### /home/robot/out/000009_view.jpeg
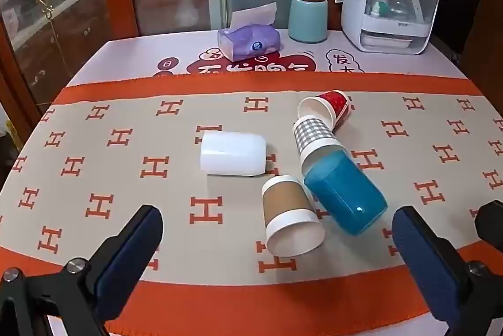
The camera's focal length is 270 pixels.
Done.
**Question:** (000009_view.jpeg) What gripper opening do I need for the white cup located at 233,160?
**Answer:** In reality, the white cup located at 233,160 is 0.063 m wide.

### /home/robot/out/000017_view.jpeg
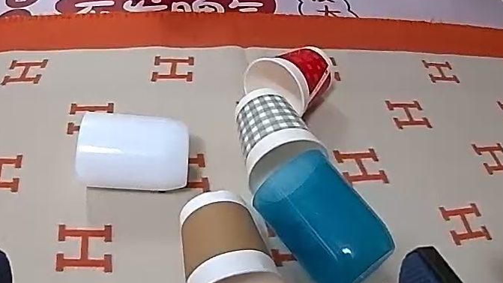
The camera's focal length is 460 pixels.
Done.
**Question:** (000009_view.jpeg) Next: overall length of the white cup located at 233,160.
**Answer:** The object referred to as the white cup located at 233,160 is roughly 0.092 m long.

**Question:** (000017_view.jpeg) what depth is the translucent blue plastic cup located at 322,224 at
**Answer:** The translucent blue plastic cup located at 322,224 is at a depth of 0.325 m.

